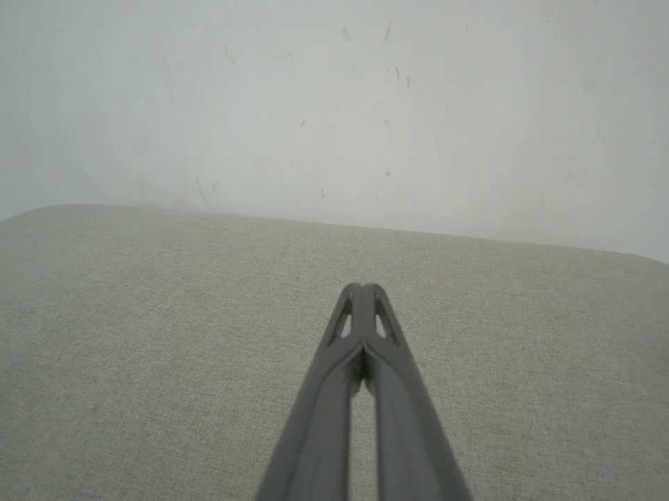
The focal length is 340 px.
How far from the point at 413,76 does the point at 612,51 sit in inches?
10.94

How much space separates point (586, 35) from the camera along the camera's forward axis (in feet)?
1.416

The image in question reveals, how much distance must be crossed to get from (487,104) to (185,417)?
0.550 metres

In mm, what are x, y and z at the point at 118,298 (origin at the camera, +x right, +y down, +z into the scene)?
(-214, 48, 358)

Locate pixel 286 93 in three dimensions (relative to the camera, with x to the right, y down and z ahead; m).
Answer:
(-0.080, -0.266, 0.588)

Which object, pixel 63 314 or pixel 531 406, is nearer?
pixel 531 406

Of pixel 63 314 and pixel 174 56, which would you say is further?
pixel 174 56

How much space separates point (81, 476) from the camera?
0.744 ft

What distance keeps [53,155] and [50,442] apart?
777mm

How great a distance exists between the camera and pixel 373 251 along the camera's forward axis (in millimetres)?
435

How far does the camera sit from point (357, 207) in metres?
0.665

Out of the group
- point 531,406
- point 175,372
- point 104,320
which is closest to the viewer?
point 531,406

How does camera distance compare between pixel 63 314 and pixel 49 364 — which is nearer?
pixel 49 364

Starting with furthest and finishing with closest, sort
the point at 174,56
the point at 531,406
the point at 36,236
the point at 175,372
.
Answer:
the point at 174,56 > the point at 36,236 > the point at 175,372 > the point at 531,406

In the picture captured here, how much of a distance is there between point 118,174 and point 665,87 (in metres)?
0.998

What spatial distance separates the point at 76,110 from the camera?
71.8 cm

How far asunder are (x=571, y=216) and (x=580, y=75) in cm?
22.8

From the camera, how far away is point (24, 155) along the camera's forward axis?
0.818 m

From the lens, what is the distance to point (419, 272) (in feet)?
1.279

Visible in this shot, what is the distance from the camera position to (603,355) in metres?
0.277

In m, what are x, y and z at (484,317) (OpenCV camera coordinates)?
(0.144, 0.065, 0.320)

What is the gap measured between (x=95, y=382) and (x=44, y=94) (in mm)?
727

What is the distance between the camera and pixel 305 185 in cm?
67.0
